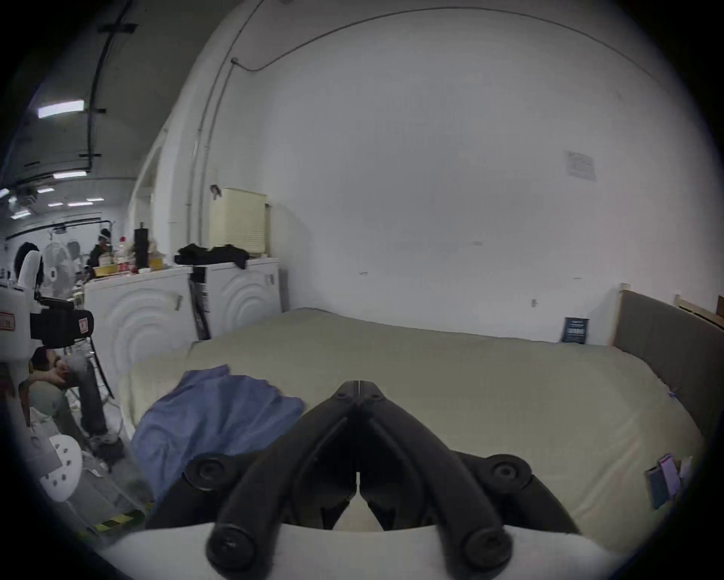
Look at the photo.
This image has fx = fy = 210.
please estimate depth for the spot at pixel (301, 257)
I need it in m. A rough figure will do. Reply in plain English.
Its depth is about 1.5 m.
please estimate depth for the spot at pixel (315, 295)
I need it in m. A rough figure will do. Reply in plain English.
Its depth is about 1.5 m.
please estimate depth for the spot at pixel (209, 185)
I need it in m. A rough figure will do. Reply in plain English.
Its depth is about 1.5 m.
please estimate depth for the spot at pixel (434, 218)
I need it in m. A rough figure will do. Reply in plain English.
Its depth is about 1.1 m.
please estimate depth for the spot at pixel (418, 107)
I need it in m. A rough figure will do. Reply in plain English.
Its depth is about 1.0 m.
